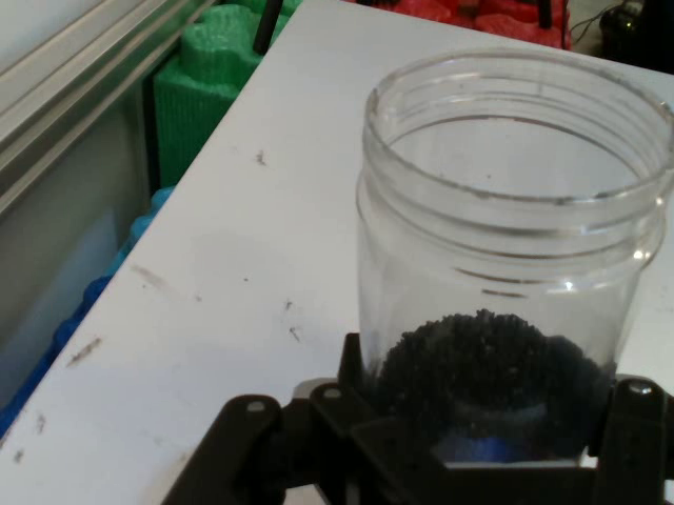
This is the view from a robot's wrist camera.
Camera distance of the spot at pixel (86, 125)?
About 524 mm.
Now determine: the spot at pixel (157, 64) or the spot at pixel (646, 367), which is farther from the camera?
the spot at pixel (157, 64)
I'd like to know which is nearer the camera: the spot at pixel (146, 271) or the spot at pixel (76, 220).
That's the spot at pixel (146, 271).
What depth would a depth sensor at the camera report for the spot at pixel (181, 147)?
Roughly 718 mm from the viewpoint.
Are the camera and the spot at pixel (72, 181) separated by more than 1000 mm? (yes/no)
no
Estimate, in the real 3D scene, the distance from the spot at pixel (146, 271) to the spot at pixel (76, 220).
Somewhere around 435 mm.
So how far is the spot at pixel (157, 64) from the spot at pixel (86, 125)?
Close to 154 mm.
